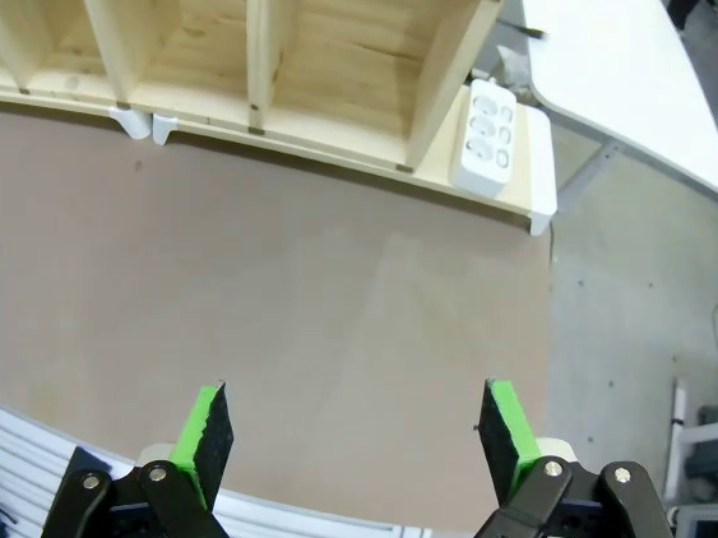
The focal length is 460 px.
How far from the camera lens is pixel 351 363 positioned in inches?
20.68

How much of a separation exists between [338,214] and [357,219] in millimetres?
26

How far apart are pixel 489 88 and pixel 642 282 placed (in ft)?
5.518

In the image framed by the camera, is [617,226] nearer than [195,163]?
No

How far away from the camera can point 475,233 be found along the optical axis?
623mm

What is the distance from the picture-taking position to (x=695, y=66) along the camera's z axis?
109.67 inches

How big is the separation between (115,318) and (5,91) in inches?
15.99

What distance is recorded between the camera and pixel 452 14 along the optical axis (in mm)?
450

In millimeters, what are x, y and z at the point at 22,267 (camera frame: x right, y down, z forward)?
(-433, -2, 484)

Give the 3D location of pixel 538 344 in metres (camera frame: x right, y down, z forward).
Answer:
(0.240, 0.101, 0.579)

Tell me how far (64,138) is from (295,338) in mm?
450

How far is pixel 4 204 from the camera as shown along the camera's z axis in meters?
0.507

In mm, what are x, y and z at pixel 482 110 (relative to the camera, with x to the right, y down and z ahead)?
(171, -217, 595)

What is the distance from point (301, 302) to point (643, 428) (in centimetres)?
173.9

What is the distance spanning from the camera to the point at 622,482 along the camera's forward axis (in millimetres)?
83

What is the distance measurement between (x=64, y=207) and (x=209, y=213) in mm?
207

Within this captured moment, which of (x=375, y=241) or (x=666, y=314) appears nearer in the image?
(x=375, y=241)

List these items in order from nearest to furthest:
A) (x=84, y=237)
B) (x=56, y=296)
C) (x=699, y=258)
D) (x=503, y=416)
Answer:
1. (x=503, y=416)
2. (x=56, y=296)
3. (x=84, y=237)
4. (x=699, y=258)

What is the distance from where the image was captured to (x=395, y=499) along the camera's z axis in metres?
0.476

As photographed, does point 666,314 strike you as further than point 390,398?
Yes

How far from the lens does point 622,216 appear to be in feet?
6.417

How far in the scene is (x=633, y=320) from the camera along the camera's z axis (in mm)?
1755

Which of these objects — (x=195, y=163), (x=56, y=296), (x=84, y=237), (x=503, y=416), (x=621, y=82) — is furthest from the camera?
(x=621, y=82)
